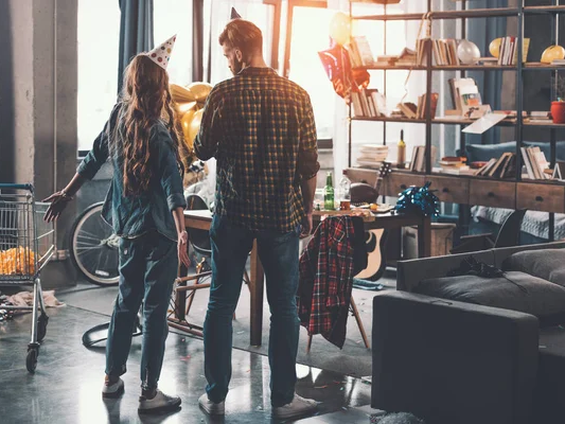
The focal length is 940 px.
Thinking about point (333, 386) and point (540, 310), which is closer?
point (540, 310)

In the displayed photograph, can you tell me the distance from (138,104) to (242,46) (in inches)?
21.4

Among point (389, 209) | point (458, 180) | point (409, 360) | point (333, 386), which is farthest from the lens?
point (458, 180)

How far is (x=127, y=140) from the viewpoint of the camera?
404cm

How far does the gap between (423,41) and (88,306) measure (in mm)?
3282

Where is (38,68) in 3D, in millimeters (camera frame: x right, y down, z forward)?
(-1767, -1041, 6839)

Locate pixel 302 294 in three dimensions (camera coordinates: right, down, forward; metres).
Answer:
(0.11, 0.44, 5.03)

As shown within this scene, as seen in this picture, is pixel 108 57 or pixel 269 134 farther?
pixel 108 57

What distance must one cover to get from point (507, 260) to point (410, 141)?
16.5ft

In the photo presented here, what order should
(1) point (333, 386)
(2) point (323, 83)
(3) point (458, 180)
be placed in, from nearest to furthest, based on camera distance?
(1) point (333, 386), (3) point (458, 180), (2) point (323, 83)

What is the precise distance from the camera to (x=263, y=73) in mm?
3839

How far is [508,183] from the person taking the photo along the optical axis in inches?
271

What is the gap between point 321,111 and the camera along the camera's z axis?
9130mm

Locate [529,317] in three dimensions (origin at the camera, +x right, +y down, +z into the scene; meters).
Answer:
(0.90, 0.39, 3.44)

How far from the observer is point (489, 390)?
11.3 feet

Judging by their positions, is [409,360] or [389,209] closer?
[409,360]

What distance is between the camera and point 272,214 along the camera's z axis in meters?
3.84

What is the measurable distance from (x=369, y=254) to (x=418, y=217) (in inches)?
52.1

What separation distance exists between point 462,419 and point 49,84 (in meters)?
4.45

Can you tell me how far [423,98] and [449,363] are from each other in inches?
168

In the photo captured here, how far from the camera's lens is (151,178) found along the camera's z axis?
4017 millimetres

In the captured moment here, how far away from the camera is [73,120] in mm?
7088

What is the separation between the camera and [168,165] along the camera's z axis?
158 inches
